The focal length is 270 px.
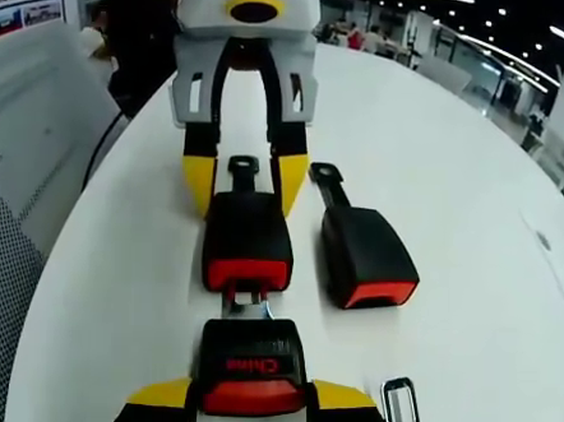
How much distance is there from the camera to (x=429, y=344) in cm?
15.0

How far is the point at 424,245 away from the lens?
8.66 inches

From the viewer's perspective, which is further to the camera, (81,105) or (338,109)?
(338,109)

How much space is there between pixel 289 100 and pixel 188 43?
76 mm

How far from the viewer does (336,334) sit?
5.85 inches

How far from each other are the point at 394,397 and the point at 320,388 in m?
0.065

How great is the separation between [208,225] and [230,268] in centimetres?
3.3

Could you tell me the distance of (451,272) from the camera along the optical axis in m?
0.202

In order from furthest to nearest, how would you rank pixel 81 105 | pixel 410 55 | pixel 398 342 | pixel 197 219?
pixel 410 55, pixel 81 105, pixel 197 219, pixel 398 342

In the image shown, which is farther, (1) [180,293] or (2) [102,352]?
(1) [180,293]

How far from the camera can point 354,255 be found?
0.512 feet

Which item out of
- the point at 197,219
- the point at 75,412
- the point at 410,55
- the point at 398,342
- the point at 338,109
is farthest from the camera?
the point at 410,55

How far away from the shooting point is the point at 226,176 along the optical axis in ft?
0.810

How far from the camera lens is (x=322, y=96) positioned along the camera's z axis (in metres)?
0.479

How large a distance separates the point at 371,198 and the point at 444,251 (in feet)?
0.287

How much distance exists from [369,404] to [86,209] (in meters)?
0.249

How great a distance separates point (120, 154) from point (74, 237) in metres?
0.126

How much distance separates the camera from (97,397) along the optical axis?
9.4 centimetres

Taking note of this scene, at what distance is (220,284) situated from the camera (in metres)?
0.147

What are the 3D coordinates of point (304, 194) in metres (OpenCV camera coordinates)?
(0.020, -0.015, 0.241)

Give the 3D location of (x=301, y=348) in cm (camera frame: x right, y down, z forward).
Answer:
(1.1, 6.3, 11.4)

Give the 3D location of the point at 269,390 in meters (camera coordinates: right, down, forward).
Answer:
(-0.003, 0.073, 0.093)

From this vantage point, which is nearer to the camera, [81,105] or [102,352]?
[102,352]
